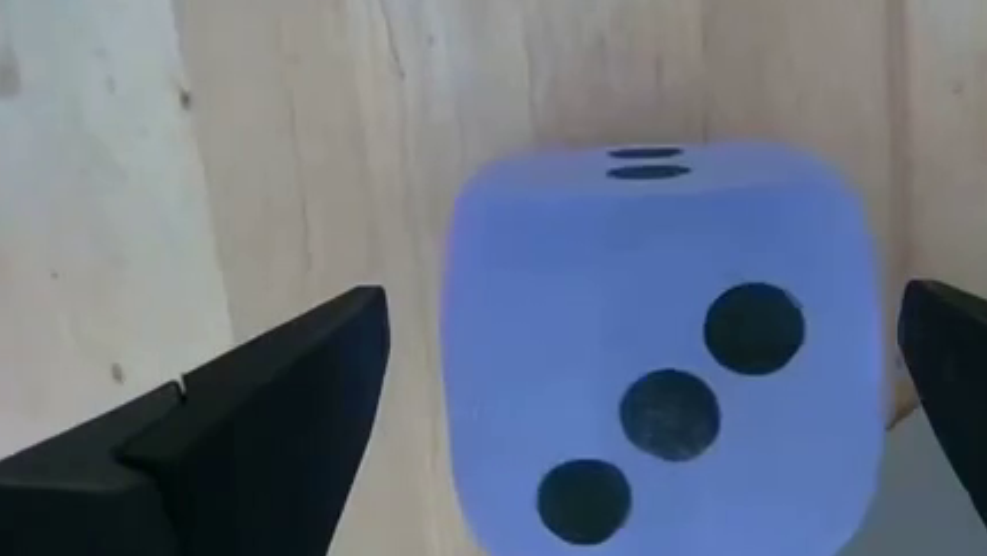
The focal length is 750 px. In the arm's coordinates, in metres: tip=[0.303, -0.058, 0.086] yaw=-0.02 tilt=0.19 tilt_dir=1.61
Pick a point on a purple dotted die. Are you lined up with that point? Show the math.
Purple dotted die: at (662, 359)
Where the gripper would land: (632, 277)
Error right in the image ≈ 0.005 m
Error up in the image ≈ -0.015 m
Image right, in the arm's axes = (cos(yaw), sin(yaw)) = (cos(-0.02), sin(-0.02)) = (1.000, -0.020)
Image up, in the arm's axes = (-sin(yaw), cos(yaw)) = (0.020, 1.000)
Move = error right * image right + error up * image up = 0.005 * (1.000, -0.020) + (-0.015) * (0.020, 1.000) = (0.005, -0.015) m
Target = tip + move = (0.303, -0.058) + (0.005, -0.015) = (0.308, -0.073) m
Distance to move = sqrt(0.005^2 + (-0.015)^2) = 0.016 m
Lined up (within 0.02 m)? 0.016 < 0.02, so yes
